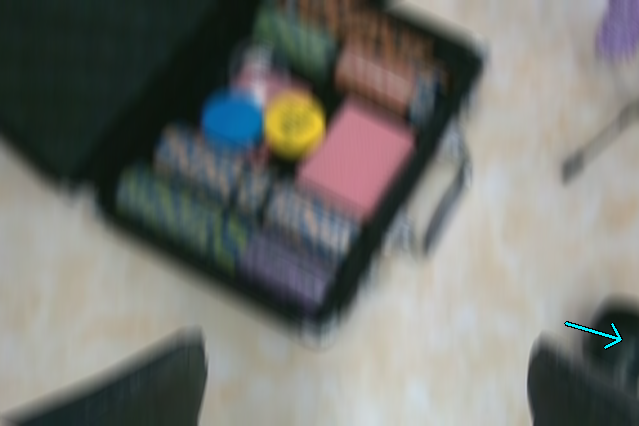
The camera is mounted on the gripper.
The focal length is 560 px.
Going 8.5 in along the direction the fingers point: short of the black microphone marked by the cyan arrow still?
nope

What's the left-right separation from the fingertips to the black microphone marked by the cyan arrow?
right 7.1 in

